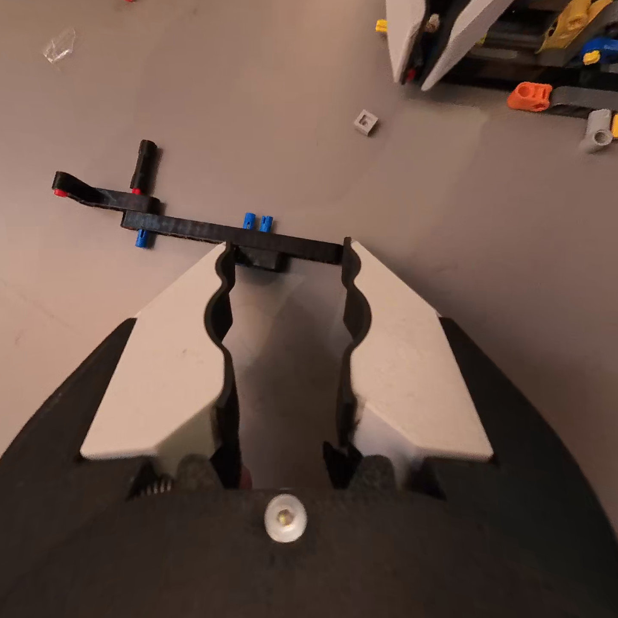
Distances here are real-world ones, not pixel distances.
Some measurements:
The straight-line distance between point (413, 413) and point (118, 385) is 6cm.
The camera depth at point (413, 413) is 7cm.
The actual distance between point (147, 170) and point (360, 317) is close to 13cm.
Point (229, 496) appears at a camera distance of 5cm.
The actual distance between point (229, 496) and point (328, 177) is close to 14cm.
